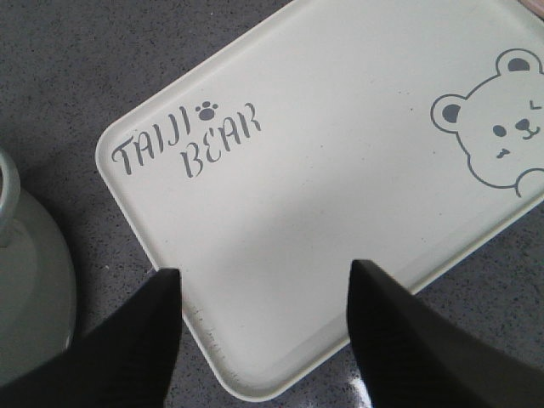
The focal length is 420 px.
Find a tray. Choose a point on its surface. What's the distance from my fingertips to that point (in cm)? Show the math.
Where the fingertips would meet: pixel (263, 291), depth ≈ 12.0 cm
Tray: pixel (367, 129), depth ≈ 35.4 cm
Forward = object depth - fingertip depth = 35.4 - 12.0 = 23.4 cm
Right of the fingertips ≈ 8.8 cm
Down from the fingertips ≈ -7.8 cm
Total distance = √(forward² + right² + down²) = √(23.4² + 8.8² + (-7.8)²) = 26.2 cm
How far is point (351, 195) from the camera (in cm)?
33.9
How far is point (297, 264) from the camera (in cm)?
32.9
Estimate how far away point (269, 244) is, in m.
0.338
